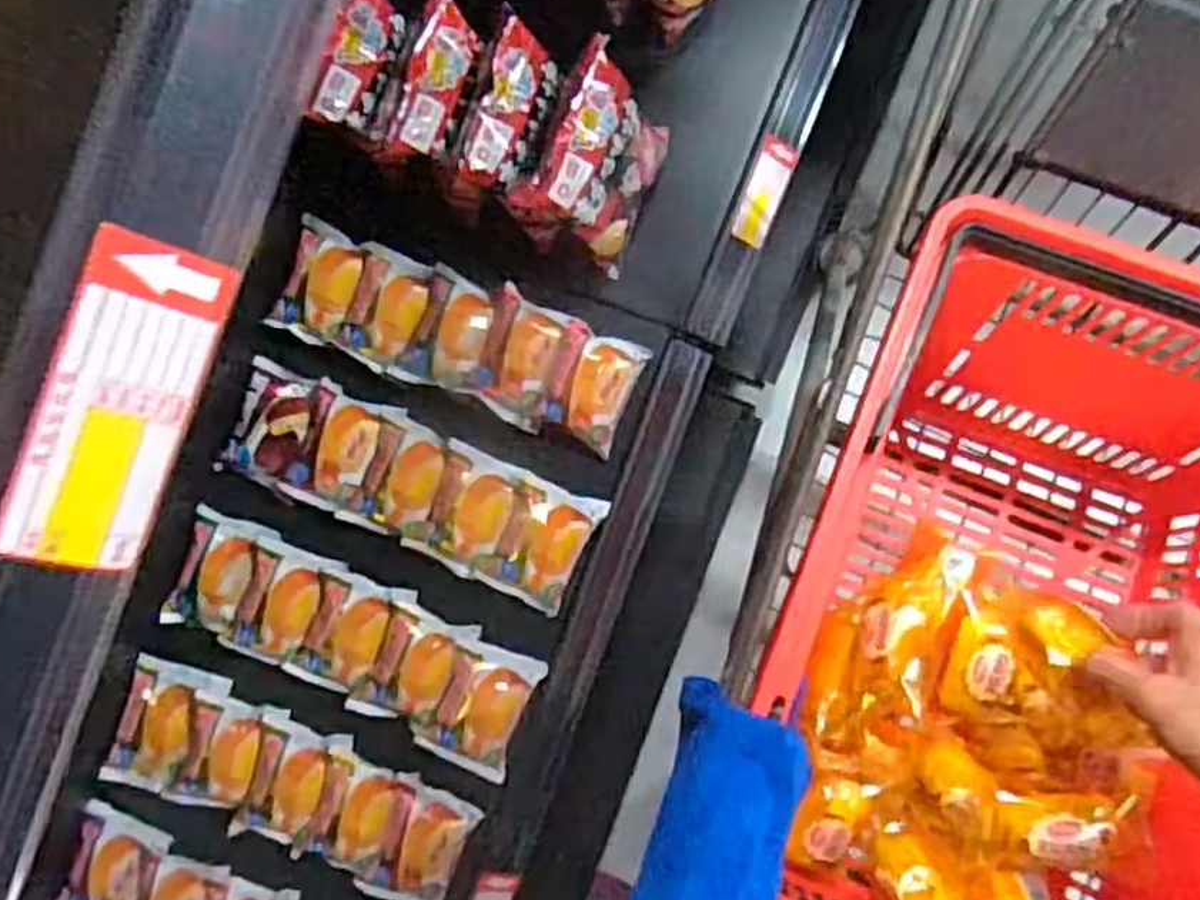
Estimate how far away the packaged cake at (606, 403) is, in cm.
81.0
